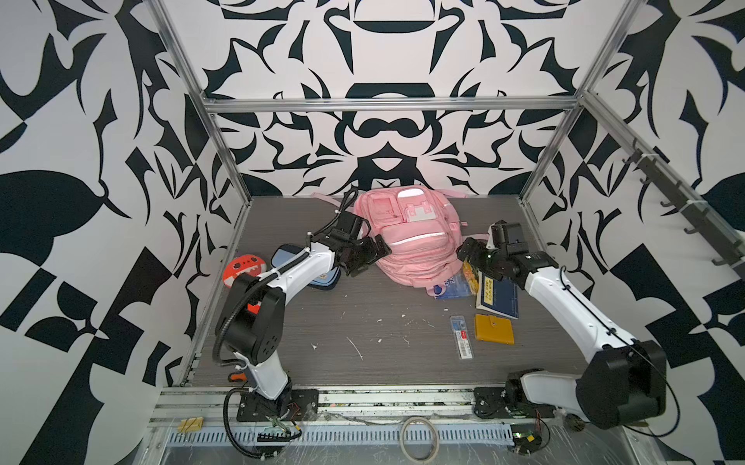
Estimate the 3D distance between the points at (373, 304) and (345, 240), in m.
0.32
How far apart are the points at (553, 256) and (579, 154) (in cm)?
37.8
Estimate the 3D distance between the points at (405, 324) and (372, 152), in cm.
63.9
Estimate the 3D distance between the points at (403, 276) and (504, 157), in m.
0.64
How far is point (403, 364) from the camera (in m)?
0.82
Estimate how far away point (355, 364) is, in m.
0.83
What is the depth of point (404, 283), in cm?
96.6
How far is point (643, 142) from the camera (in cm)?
73.6
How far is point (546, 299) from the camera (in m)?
0.54
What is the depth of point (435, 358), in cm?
82.8
